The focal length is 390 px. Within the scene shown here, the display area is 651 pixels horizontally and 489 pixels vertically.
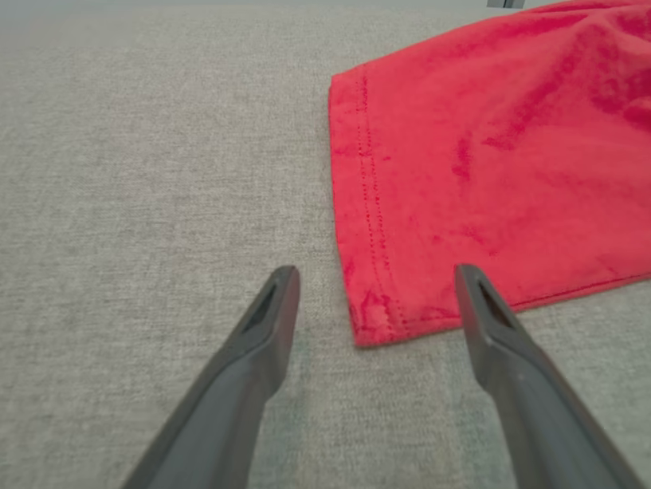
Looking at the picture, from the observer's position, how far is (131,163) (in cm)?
17.6

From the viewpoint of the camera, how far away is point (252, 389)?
76 mm

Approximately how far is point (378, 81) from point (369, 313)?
0.12m

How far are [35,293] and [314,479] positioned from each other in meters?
0.11

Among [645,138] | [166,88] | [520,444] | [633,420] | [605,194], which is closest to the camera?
[520,444]

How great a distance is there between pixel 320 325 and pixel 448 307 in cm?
4.0

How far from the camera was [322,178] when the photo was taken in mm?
162

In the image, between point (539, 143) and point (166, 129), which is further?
point (166, 129)

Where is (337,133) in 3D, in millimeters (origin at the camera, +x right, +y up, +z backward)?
(5, 47, -169)

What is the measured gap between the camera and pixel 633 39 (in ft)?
0.58

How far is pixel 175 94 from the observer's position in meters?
0.21

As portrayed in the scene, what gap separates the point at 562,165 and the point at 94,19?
338 millimetres

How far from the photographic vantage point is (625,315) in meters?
0.12

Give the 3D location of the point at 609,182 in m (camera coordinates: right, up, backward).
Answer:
(0.116, 0.025, -0.144)

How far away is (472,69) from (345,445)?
181 mm

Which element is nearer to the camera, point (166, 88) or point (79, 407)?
point (79, 407)

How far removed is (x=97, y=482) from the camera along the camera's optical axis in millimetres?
107

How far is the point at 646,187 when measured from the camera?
141 mm

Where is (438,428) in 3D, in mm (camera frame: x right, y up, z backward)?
(31, -50, -106)

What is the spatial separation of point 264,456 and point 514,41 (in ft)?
0.76

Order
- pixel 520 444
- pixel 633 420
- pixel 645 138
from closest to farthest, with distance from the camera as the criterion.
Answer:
pixel 520 444 < pixel 633 420 < pixel 645 138

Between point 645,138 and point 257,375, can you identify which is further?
point 645,138

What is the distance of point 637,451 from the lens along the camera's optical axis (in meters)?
0.10
